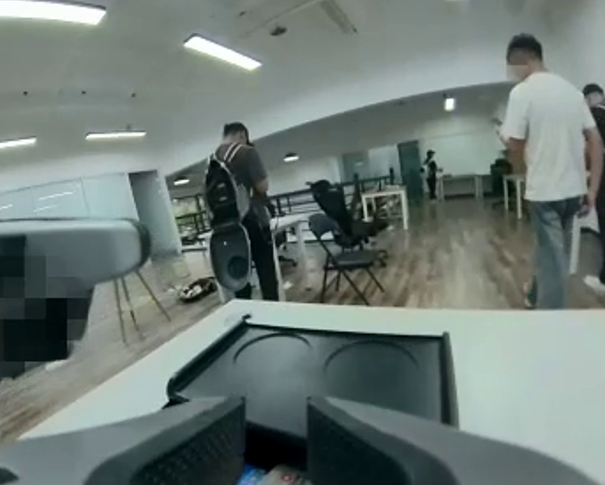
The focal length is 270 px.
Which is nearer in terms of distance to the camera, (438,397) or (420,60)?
(438,397)

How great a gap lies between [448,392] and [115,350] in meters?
2.640

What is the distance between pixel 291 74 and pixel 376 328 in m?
4.803

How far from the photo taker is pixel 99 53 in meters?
2.758

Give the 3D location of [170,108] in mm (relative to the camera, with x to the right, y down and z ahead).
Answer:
(-2947, -3132, 5376)

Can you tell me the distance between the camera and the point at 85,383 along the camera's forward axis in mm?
1445

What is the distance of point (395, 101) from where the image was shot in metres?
3.752

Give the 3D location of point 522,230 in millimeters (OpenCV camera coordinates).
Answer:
(3261, -240, 3401)

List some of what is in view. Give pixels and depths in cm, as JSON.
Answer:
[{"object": "black box", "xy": [344, 367], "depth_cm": 24.5}]

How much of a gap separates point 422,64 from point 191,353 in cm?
445.1

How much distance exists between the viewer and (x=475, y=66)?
3.038m

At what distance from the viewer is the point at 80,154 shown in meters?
4.293

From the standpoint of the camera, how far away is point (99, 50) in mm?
2679

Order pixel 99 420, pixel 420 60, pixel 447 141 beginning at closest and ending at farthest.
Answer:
pixel 99 420
pixel 420 60
pixel 447 141

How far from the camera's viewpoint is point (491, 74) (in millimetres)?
2976

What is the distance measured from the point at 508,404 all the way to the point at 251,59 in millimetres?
3856

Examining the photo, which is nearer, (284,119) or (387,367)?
(387,367)

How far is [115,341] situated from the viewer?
2098 millimetres
